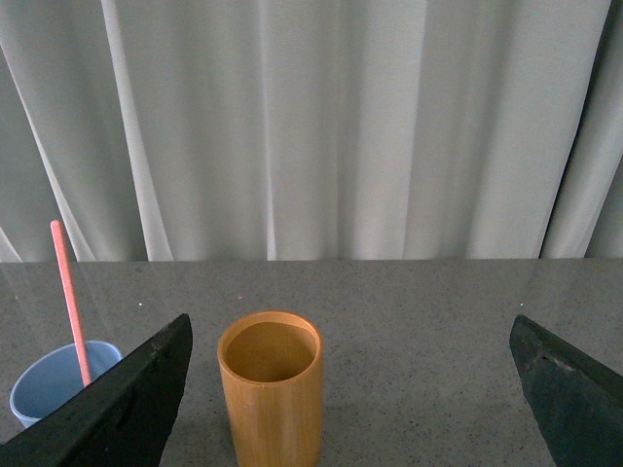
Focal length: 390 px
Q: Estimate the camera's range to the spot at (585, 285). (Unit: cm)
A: It's roughly 57.2 cm from the lens.
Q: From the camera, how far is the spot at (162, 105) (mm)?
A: Close to 511 mm.
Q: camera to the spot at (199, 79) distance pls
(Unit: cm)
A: About 51.6 cm.
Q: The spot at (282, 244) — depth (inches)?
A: The spot at (282, 244) sits about 24.7 in away.
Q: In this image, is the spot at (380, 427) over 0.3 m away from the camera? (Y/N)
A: Y
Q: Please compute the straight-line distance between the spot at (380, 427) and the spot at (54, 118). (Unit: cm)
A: approx 55.4 cm
